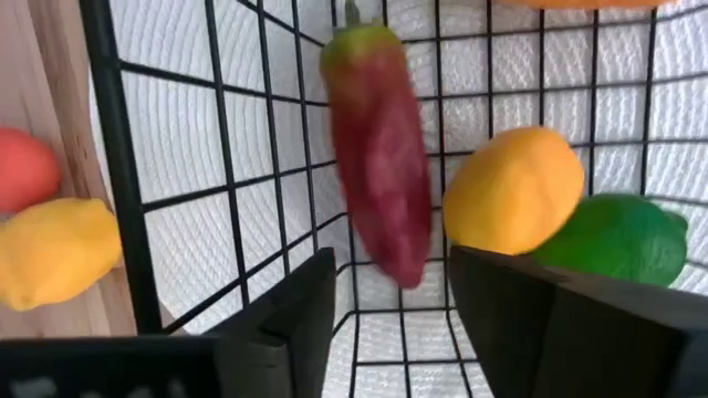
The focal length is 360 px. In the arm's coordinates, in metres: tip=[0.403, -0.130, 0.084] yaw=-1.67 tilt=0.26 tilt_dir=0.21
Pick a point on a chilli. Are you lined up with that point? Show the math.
Chilli: pixel (382, 166)
Spot straight below the gripper: (394, 229)
Gap right in the picture ≈ -0.005 m
Gap up in the picture ≈ 0.028 m
Picture right, in the arm's axes = (cos(yaw), sin(yaw)) = (cos(-1.67), sin(-1.67)) = (-0.099, -0.995)
Picture up, in the arm's axes = (-sin(yaw), cos(yaw)) = (0.995, -0.099)
Move = gap right × picture right + gap up × picture up = -0.005 × (-0.099, -0.995) + 0.028 × (0.995, -0.099) = (0.028, 0.002) m
New position = tip + move = (0.403, -0.130) + (0.028, 0.002) = (0.431, -0.128) m
Distance to move = √(0.028² + 0.002²) = 0.028 m
Lined up (within 0.02 m)? 0.028 ≥ 0.02, so no
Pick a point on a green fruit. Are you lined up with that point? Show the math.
Green fruit: pixel (620, 237)
Spot straight below the gripper: (394, 229)
Gap right in the picture ≈ 0.096 m
Gap up in the picture ≈ -0.002 m
Picture right, in the arm's axes = (cos(yaw), sin(yaw)) = (cos(-1.67), sin(-1.67)) = (-0.099, -0.995)
Picture up, in the arm's axes = (-sin(yaw), cos(yaw)) = (0.995, -0.099)
Move = gap right × picture right + gap up × picture up = 0.096 × (-0.099, -0.995) + (-0.002) × (0.995, -0.099) = (-0.011, -0.095) m
New position = tip + move = (0.403, -0.130) + (-0.011, -0.095) = (0.392, -0.225) m
Distance to move = √((-0.011)² + (-0.095)²) = 0.096 m
Lined up (within 0.02 m)? 0.096 ≥ 0.02, so no
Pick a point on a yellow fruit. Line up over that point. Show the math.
Yellow fruit: pixel (511, 188)
Spot straight below the gripper: (394, 229)
Gap right in the picture ≈ 0.048 m
Gap up in the picture ≈ 0.019 m
Picture right, in the arm's axes = (cos(yaw), sin(yaw)) = (cos(-1.67), sin(-1.67)) = (-0.099, -0.995)
Picture up, in the arm's axes = (-sin(yaw), cos(yaw)) = (0.995, -0.099)
Move = gap right × picture right + gap up × picture up = 0.048 × (-0.099, -0.995) + 0.019 × (0.995, -0.099) = (0.014, -0.050) m
New position = tip + move = (0.403, -0.130) + (0.014, -0.050) = (0.417, -0.180) m
Distance to move = √(0.014² + (-0.050)²) = 0.052 m
Already lined up (within 0.02 m)? 0.052 ≥ 0.02, so no
